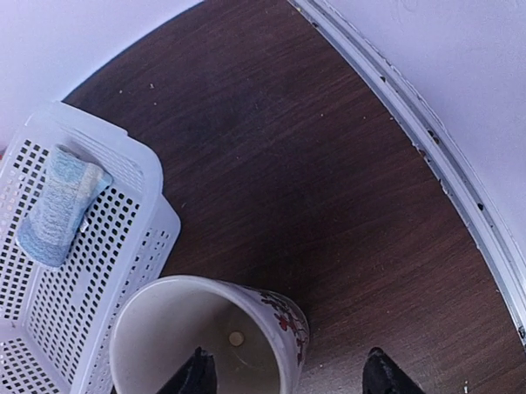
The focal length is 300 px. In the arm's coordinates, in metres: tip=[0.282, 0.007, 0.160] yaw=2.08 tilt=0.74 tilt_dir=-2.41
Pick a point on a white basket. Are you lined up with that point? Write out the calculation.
White basket: pixel (57, 313)
Going straight down, the gripper lands at: (324, 324)
Gap right in the picture ≈ -0.335 m
Gap up in the picture ≈ -0.017 m (as if seen from straight overhead; perspective puts the point's pixel above the landing spot)
Picture right, in the arm's axes = (cos(yaw), sin(yaw)) = (cos(2.08), sin(2.08)) = (-0.487, 0.873)
Picture up, in the arm's axes = (-sin(yaw), cos(yaw)) = (-0.873, -0.487)
Move = gap right · picture right + gap up · picture up = -0.335 · (-0.487, 0.873) + (-0.017) · (-0.873, -0.487) = (0.178, -0.284) m
Goal = tip + move = (0.282, 0.007) + (0.178, -0.284) = (0.460, -0.277) m
Length of the move = √(0.178² + (-0.284)²) = 0.335 m
Lined up (within 0.02 m)? 0.335 ≥ 0.02, so no
